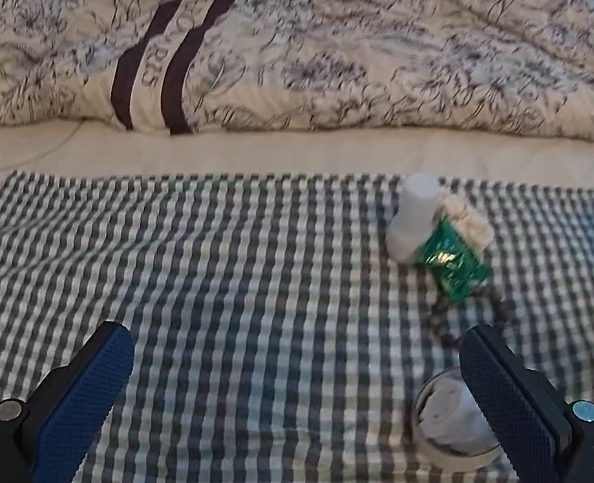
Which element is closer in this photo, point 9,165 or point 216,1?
point 9,165

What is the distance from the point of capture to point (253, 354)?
1.074ft

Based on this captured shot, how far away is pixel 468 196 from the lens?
1.440 ft

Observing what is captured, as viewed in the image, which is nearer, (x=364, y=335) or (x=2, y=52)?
(x=364, y=335)

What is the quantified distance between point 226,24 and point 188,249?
43.4 cm

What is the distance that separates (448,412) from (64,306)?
0.36 meters

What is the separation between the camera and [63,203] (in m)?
0.45

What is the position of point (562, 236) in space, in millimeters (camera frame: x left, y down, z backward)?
(-310, -1, -392)

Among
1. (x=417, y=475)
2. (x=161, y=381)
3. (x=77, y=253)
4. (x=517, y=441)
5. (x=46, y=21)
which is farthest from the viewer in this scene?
(x=46, y=21)

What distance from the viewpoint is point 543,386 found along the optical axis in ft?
0.26

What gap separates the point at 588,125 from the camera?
1.567 feet

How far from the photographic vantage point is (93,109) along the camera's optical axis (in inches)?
21.72

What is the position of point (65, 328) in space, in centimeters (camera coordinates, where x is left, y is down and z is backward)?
(22.8, 8.9, -34.2)

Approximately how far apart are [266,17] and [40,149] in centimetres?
46.8

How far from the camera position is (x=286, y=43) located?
0.57 m

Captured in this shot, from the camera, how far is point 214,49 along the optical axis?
0.56 m

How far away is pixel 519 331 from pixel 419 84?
0.35 meters

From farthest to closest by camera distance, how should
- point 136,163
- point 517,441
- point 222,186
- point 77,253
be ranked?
point 136,163 → point 222,186 → point 77,253 → point 517,441

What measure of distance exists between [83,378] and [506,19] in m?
0.78

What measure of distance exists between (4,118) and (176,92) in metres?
0.38

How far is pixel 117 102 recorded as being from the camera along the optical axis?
0.54 m

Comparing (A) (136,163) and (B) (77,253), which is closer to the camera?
(B) (77,253)

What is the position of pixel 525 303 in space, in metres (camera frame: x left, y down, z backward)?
(-0.228, 0.065, -0.349)
